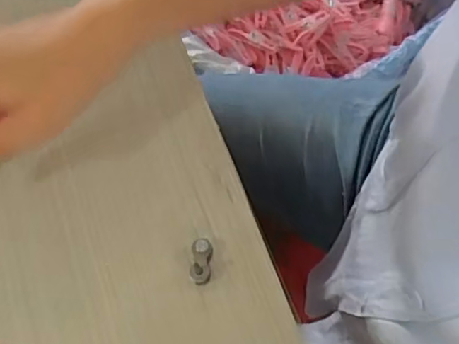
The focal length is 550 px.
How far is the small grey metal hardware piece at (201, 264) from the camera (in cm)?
31.4
